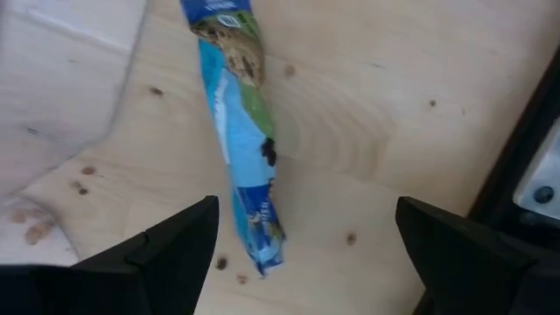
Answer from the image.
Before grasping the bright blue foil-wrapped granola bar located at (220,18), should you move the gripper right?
No
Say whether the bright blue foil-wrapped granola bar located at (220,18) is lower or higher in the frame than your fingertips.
Higher
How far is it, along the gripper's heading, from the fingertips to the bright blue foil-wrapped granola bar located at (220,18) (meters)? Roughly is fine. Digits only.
0.03
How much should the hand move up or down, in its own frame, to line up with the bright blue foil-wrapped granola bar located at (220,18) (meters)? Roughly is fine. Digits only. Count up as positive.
0.07
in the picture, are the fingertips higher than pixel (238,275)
Yes
